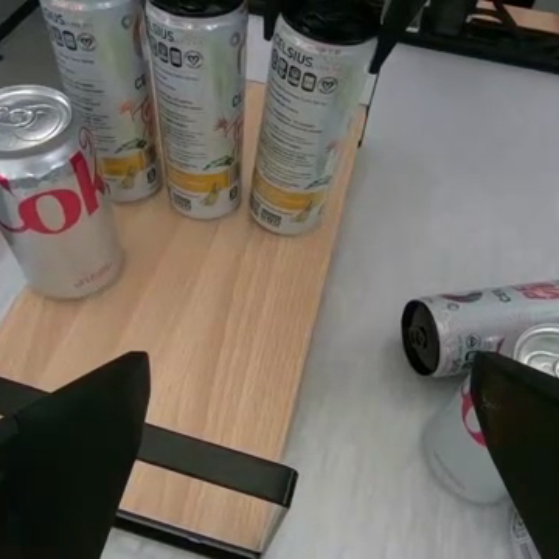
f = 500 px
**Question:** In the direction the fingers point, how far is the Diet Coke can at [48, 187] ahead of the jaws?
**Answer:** 0.161 m

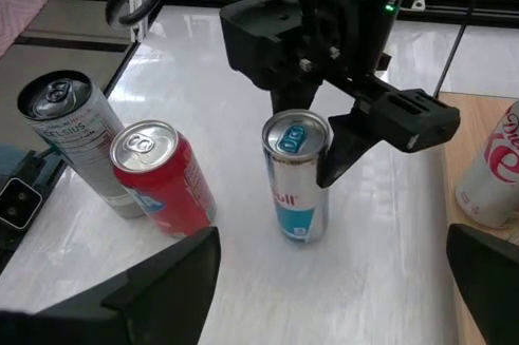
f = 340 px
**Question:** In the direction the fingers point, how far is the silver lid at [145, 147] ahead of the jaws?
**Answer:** 0.168 m

